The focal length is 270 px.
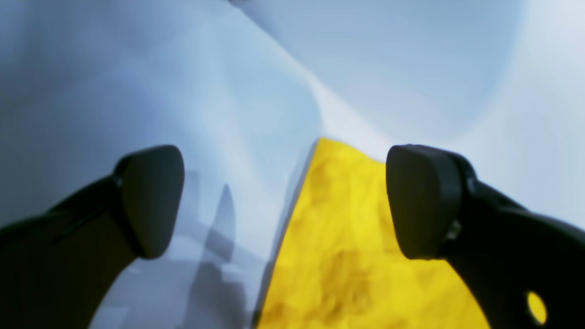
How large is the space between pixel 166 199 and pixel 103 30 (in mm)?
174

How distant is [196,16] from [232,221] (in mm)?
142

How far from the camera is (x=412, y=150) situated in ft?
0.253

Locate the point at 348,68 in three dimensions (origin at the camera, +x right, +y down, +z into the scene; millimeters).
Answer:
(37, -63, 176)

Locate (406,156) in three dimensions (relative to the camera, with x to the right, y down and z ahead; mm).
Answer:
(34, -2, 81)

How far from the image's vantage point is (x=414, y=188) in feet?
0.252

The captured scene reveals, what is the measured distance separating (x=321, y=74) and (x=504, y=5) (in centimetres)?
12.8

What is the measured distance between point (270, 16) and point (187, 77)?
7.0 centimetres

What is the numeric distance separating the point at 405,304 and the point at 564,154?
0.442 ft

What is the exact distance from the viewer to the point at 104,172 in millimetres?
173

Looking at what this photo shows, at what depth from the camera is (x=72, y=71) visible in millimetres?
183

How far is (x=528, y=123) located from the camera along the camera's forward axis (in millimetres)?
167

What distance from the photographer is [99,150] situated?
175mm

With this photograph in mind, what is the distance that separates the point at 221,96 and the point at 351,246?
0.417ft

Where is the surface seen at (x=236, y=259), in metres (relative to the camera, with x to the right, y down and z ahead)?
(-0.035, 0.059, 0.164)

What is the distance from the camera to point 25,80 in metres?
0.182

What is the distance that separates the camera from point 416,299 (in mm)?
157

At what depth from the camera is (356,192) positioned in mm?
167
